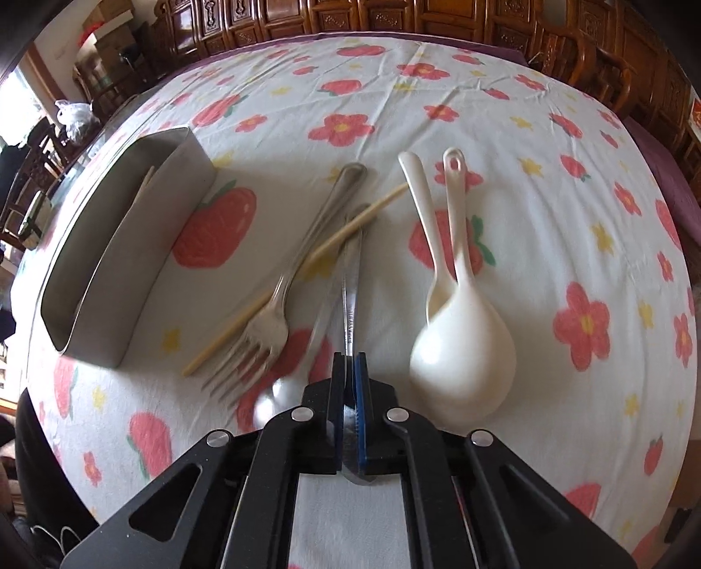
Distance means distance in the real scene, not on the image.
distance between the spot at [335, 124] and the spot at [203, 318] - 197 mm
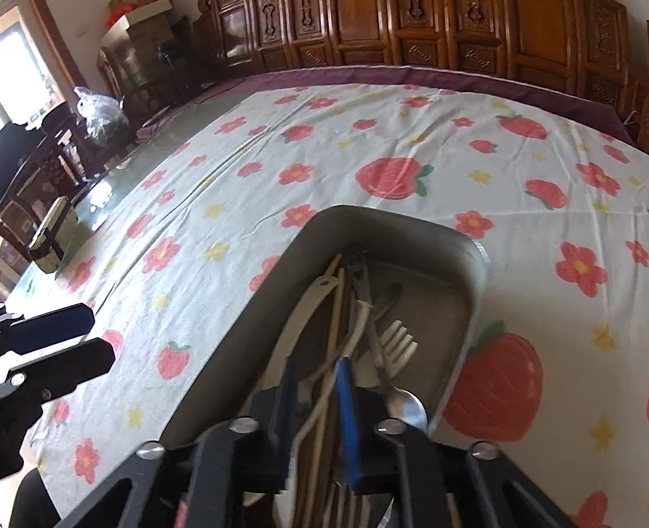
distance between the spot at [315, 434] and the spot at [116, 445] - 183 mm
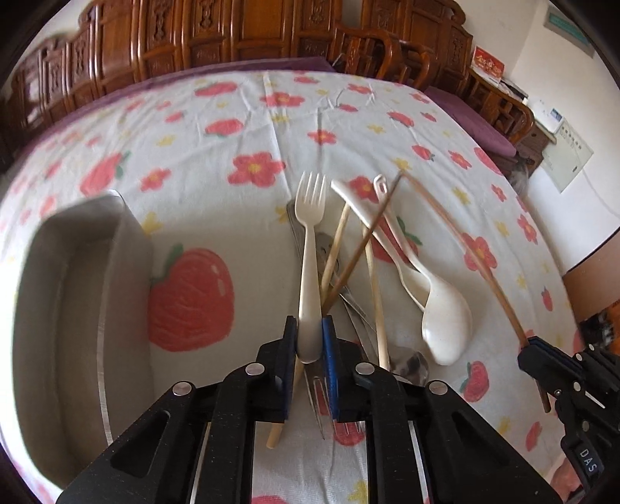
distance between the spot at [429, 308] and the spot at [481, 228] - 155 mm
